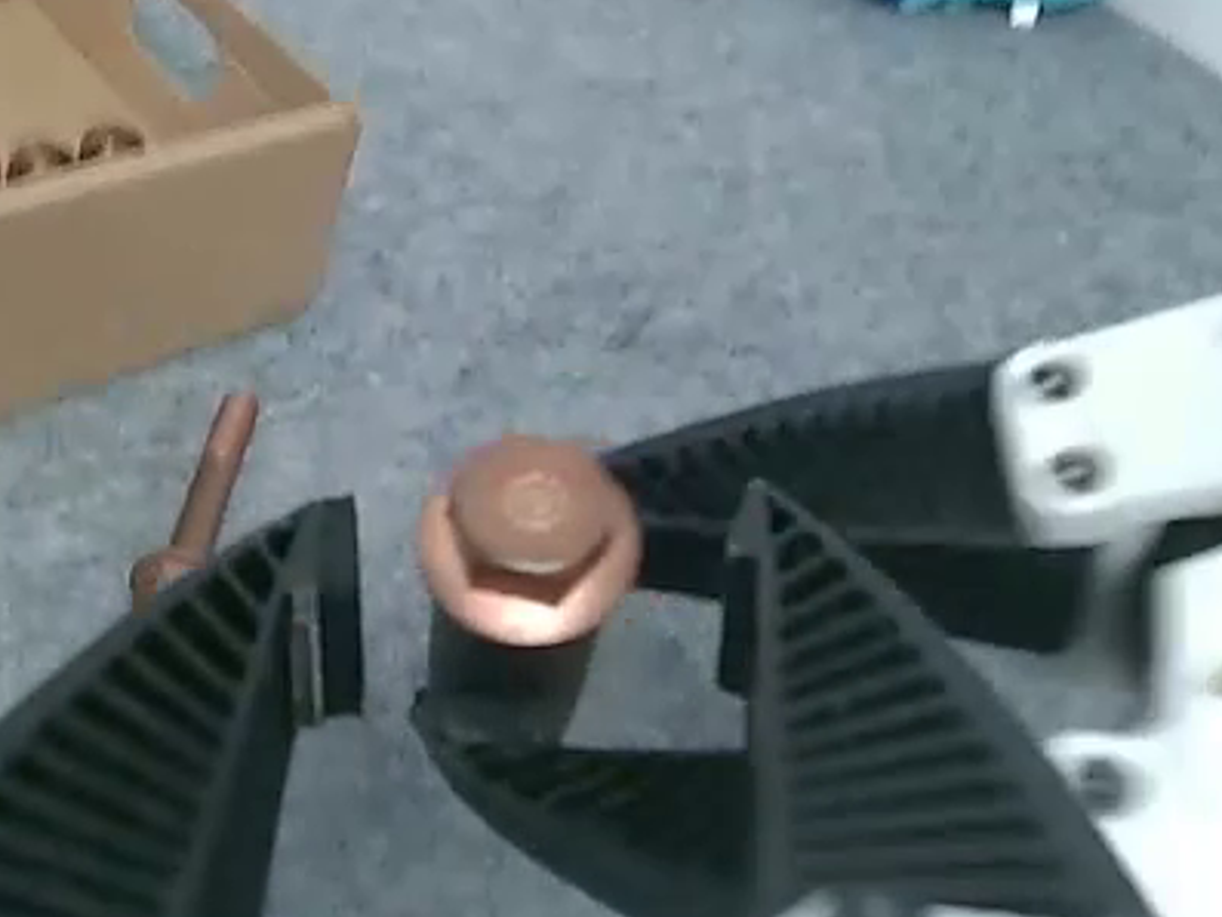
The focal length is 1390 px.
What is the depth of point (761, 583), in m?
0.106
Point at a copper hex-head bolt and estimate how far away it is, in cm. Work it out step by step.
Location: (530, 536)
Edges: (456, 471), (606, 621)
Span in pixels = sqrt((606 - 456)^2 + (621 - 471)^2) = 212 px
Physical span: about 2.1 cm
Depth = focal length * physical span / span in pixels = 1390 * 2.1 / 212 = 13.8 cm
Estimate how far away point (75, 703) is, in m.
0.100
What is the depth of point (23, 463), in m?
0.339
